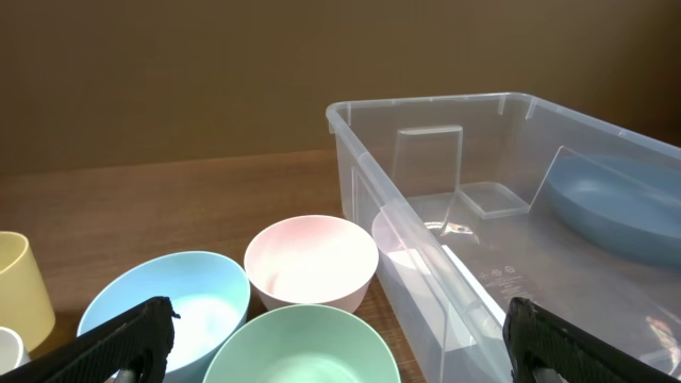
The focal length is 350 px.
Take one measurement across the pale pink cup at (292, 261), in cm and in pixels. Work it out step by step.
Actual size ~ 11.7 cm
Opposite edges: (245, 260), (377, 265)
Apparent size = sqrt((377 - 245)**2 + (265 - 260)**2) = 132 px
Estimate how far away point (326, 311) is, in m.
0.251
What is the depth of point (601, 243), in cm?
38.4
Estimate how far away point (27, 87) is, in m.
0.484
